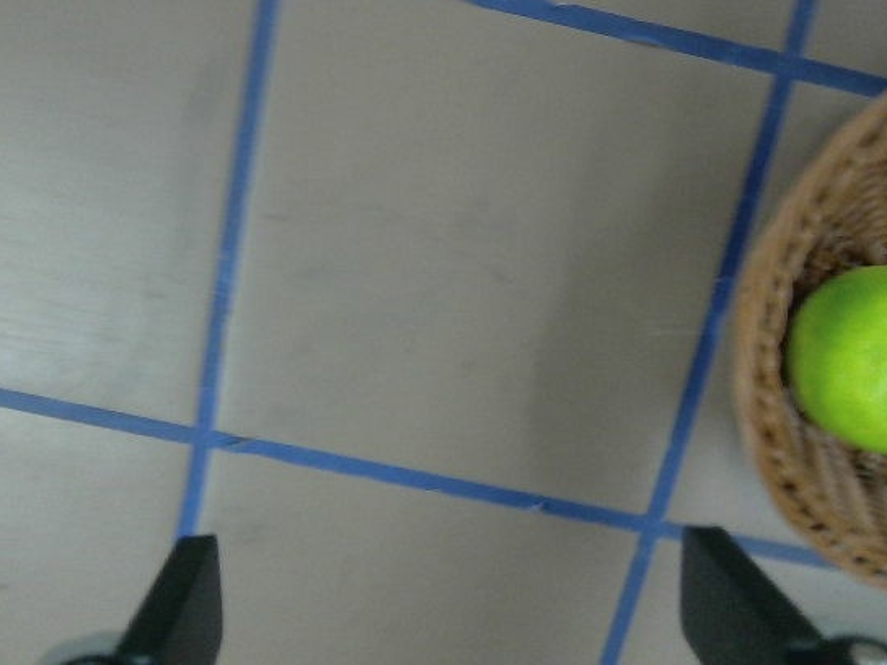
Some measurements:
Q: Say whether the arm needs to shift left or right to align with the basket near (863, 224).
Options: left | right
A: right
Q: quick check: the green apple left or right of the tool tip
Options: right | left
A: right
Q: How much higher or lower than the tool line is the basket, as seen by the wrist camera?
Options: down: 2.3 inches | up: 2.3 inches
A: up: 2.3 inches
Q: I need the approach-axis distance from the fingertips to the green apple.
Options: 6.2 inches | 4.3 inches
A: 6.2 inches
Q: I want to know how far the basket is from the camera.
Options: 13.9 inches | 9.8 inches
A: 13.9 inches
